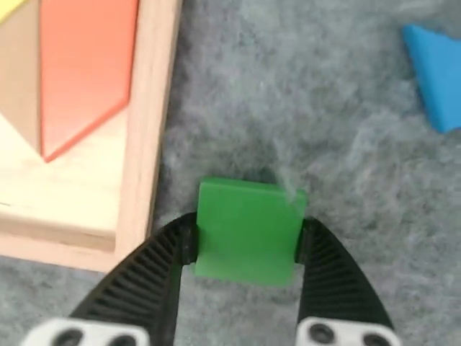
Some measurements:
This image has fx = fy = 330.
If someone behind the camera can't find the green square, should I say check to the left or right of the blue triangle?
Left
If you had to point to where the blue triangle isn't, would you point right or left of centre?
Left
